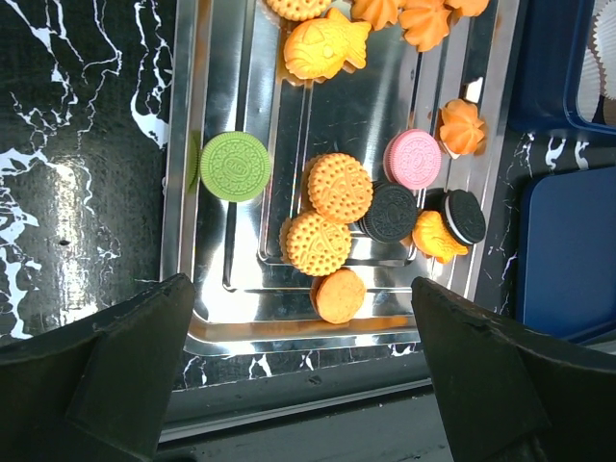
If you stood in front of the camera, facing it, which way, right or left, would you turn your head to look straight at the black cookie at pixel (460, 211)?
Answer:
left
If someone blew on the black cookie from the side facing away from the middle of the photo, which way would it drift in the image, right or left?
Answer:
left
